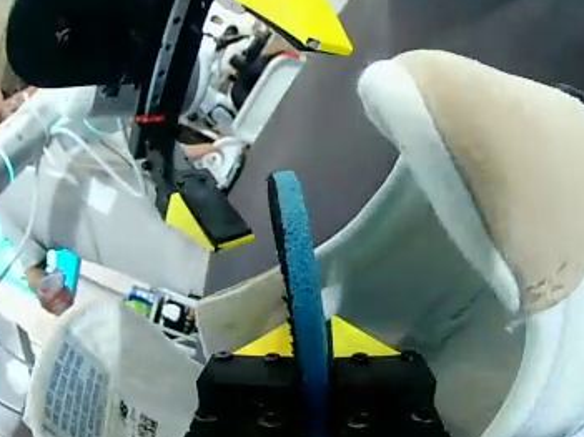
Checking: how far is the spot at pixel (553,78) from my camera right now?
~14.2 centimeters
Checking: how far is the spot at pixel (461,10) from my camera right now?
~24.8 centimeters
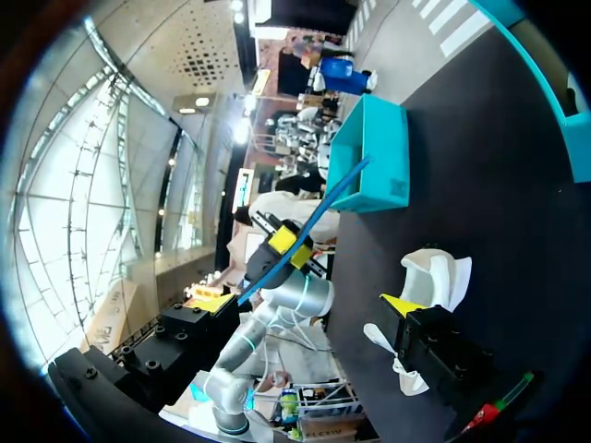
Checking: how far is the spot at pixel (448,331) from my camera right now?
~5.4 centimeters
Checking: how far is the spot at pixel (333,369) from my camera right now?
~85.3 centimeters
